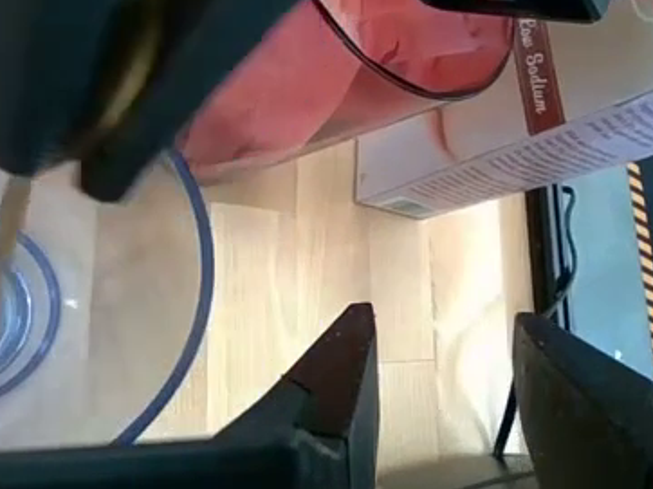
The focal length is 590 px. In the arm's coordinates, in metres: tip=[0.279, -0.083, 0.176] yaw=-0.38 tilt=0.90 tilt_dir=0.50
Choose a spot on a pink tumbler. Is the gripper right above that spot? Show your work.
Pink tumbler: at (406, 35)
Spot straight below the gripper: (159, 386)
Error right in the image: about 0.041 m
Error up in the image: about 0.125 m
Image right, in the arm's axes = (cos(yaw), sin(yaw)) = (cos(-0.38), sin(-0.38)) = (0.929, -0.371)
Image up, in the arm's axes = (-sin(yaw), cos(yaw)) = (0.371, 0.929)
Move = error right * image right + error up * image up = 0.041 * (0.929, -0.371) + 0.125 * (0.371, 0.929) = (0.084, 0.101) m
Target = tip + move = (0.279, -0.083) + (0.084, 0.101) = (0.363, 0.018) m
Distance to move = sqrt(0.084^2 + 0.101^2) = 0.131 m
Lined up (within 0.02 m)? 0.131 >= 0.02, so no
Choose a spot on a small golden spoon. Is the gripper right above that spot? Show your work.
Small golden spoon: at (4, 237)
Spot straight below the gripper: (159, 386)
Error right in the image: about -0.064 m
Error up in the image: about 0.052 m
Image right, in the arm's axes = (cos(yaw), sin(yaw)) = (cos(-0.38), sin(-0.38)) = (0.929, -0.371)
Image up, in the arm's axes = (-sin(yaw), cos(yaw)) = (0.371, 0.929)
Move = error right * image right + error up * image up = -0.064 * (0.929, -0.371) + 0.052 * (0.371, 0.929) = (-0.040, 0.072) m
Target = tip + move = (0.279, -0.083) + (-0.040, 0.072) = (0.239, -0.011) m
Distance to move = sqrt((-0.040)^2 + 0.072^2) = 0.082 m
Lined up (within 0.02 m)? 0.082 >= 0.02, so no
